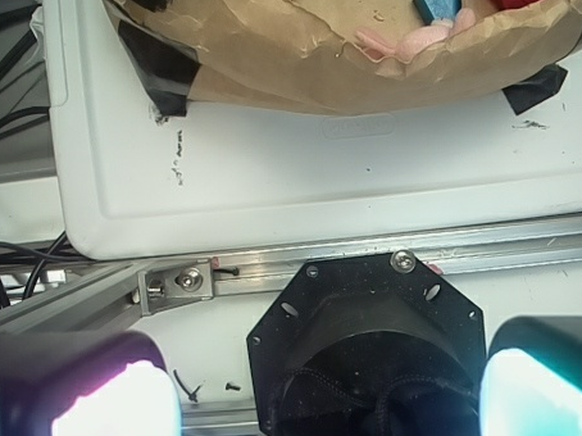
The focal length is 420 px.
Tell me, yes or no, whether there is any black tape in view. Yes, there is black tape in view.
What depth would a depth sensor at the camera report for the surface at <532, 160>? Its depth is about 270 millimeters.
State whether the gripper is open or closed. The gripper is open.
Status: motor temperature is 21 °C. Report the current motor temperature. The motor temperature is 21 °C.
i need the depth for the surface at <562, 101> The camera is 267 millimeters from the surface at <562, 101>.
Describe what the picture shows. A brown paper container holding a few colourful items sits on a white plastic surface held with black tape, above a metal rail and a black angular mount, with glowing gripper fingers at the lower corners.
